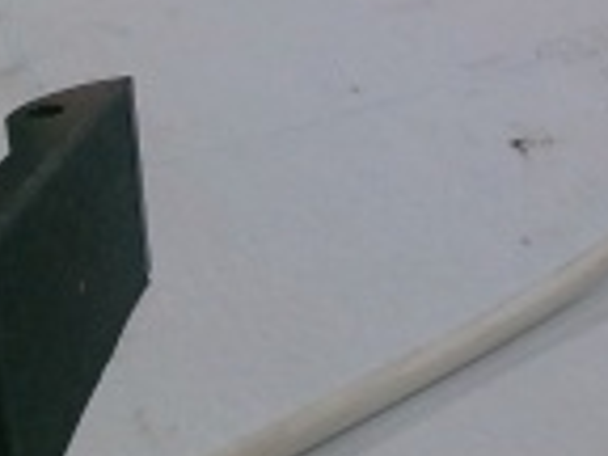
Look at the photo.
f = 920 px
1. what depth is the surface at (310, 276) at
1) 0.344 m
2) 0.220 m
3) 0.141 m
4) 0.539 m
2) 0.220 m
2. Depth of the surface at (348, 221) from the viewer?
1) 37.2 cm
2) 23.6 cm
2) 23.6 cm
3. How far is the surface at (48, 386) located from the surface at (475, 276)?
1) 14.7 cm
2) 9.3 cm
1) 14.7 cm
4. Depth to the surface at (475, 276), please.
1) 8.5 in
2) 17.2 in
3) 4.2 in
1) 8.5 in
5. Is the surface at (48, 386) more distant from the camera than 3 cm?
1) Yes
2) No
1) Yes
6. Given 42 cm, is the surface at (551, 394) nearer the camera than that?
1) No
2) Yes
2) Yes
